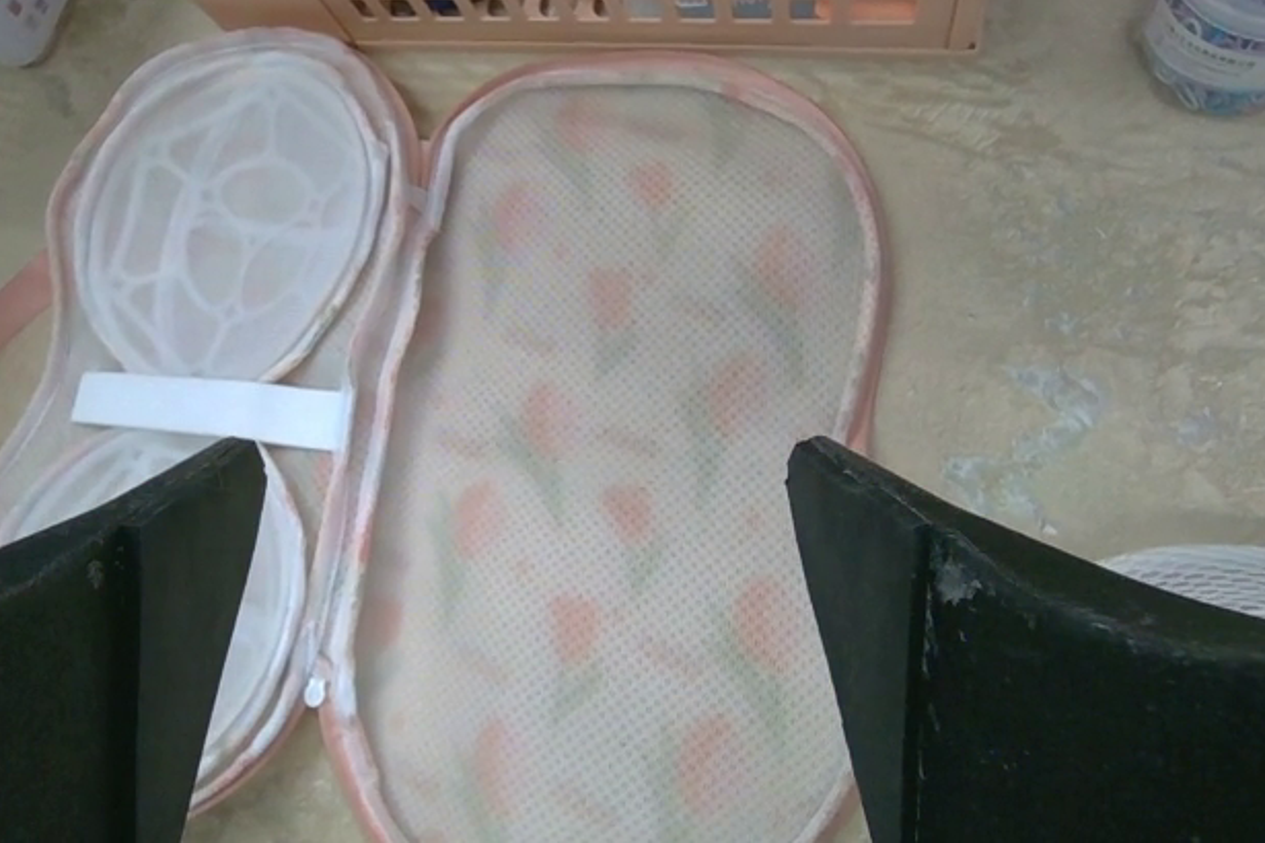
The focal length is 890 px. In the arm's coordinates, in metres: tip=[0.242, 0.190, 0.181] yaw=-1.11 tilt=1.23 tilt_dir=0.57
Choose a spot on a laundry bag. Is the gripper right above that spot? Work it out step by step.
Laundry bag: at (519, 323)
Where the gripper would land: (681, 554)
Offset right in the image: about -0.057 m
Offset up in the image: about 0.088 m
Image right, in the arm's axes = (cos(yaw), sin(yaw)) = (cos(-1.11), sin(-1.11)) = (0.445, -0.896)
Image up, in the arm's axes = (-sin(yaw), cos(yaw)) = (0.896, 0.445)
Move = offset right * image right + offset up * image up = -0.057 * (0.445, -0.896) + 0.088 * (0.896, 0.445) = (0.053, 0.090) m
New position = tip + move = (0.242, 0.190) + (0.053, 0.090) = (0.295, 0.280) m
Distance to move = sqrt(0.053^2 + 0.090^2) = 0.104 m
Lined up (within 0.02 m)? 0.104 >= 0.02, so no
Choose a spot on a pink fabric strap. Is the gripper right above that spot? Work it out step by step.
Pink fabric strap: at (17, 303)
Where the gripper would land: (681, 554)
Offset right in the image: about -0.308 m
Offset up in the image: about 0.127 m
Image right, in the arm's axes = (cos(yaw), sin(yaw)) = (cos(-1.11), sin(-1.11)) = (0.445, -0.896)
Image up, in the arm's axes = (-sin(yaw), cos(yaw)) = (0.896, 0.445)
Move = offset right * image right + offset up * image up = -0.308 * (0.445, -0.896) + 0.127 * (0.896, 0.445) = (-0.023, 0.332) m
New position = tip + move = (0.242, 0.190) + (-0.023, 0.332) = (0.219, 0.522) m
Distance to move = sqrt((-0.023)^2 + 0.332^2) = 0.333 m
Lined up (within 0.02 m)? 0.333 >= 0.02, so no
